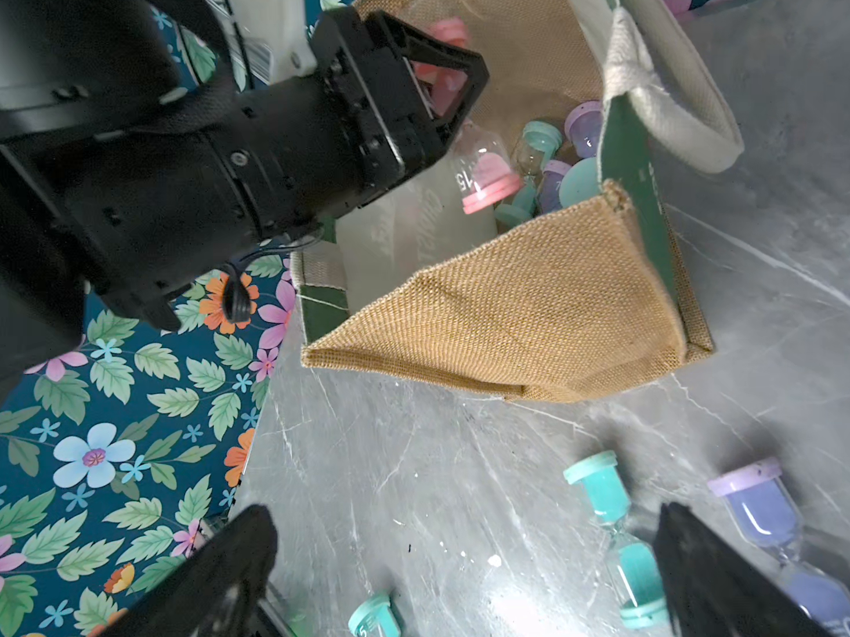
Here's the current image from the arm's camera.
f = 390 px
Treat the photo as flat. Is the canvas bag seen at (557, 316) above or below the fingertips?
above

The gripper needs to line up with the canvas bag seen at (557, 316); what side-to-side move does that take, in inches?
2.2 inches to the right

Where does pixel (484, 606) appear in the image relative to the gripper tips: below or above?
below

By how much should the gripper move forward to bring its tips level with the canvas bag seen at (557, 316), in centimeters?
~12.5 centimeters

